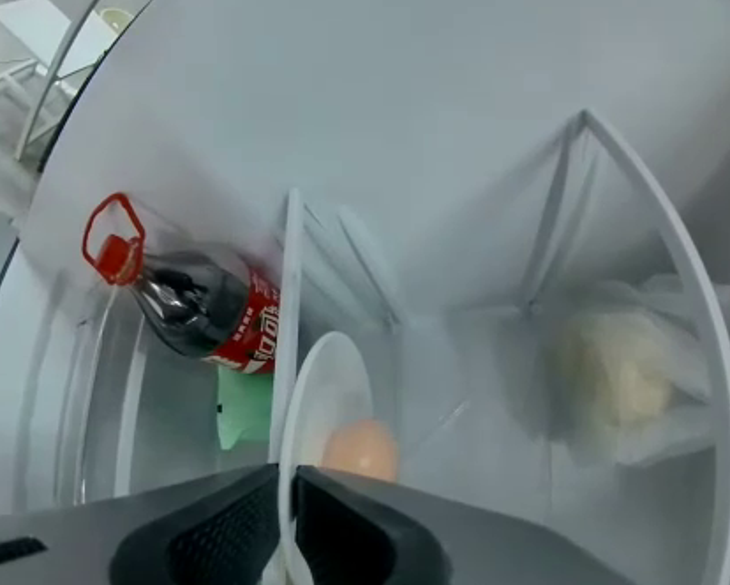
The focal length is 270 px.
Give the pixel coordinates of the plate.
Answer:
(325, 381)

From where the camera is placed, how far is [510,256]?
0.277m

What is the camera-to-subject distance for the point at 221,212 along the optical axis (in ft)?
0.636

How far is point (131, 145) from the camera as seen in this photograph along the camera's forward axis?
0.126 m

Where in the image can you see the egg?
(360, 448)

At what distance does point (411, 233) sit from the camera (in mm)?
243

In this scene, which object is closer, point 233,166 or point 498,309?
point 233,166

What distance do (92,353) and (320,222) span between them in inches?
10.07

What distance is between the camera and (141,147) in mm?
130

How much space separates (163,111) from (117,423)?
9.64 inches

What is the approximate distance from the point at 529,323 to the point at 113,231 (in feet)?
1.616

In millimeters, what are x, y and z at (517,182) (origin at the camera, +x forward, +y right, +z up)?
(195, 116, 84)

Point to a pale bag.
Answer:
(616, 381)

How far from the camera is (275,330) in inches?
9.24

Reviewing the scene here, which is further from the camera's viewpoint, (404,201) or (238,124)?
(404,201)

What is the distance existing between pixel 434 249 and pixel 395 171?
0.325 ft

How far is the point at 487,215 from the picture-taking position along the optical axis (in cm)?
22.6

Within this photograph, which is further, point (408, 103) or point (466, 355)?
point (466, 355)

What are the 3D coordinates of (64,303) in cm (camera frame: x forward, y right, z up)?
(19.4, -35.1, 0.4)

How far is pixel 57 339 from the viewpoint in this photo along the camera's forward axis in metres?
0.178
